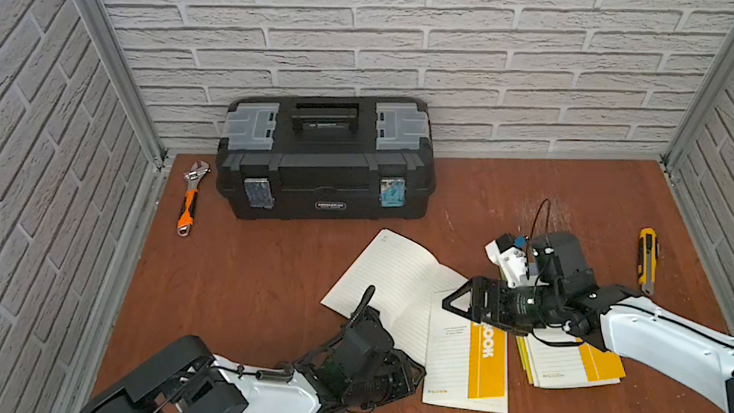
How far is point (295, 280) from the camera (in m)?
1.03
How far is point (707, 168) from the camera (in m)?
1.15
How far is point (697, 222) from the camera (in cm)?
118.6
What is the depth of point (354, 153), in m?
0.99
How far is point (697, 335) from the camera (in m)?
0.55
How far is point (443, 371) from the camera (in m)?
0.89
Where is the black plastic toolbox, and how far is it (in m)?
(279, 157), 0.980 m
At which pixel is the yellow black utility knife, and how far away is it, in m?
(648, 238), 1.074 m
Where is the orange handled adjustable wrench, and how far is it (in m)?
(187, 212), 1.109 m
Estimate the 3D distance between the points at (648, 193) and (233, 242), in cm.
88.6
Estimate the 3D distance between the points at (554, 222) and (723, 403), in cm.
63.5
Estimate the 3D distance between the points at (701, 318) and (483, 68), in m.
0.62
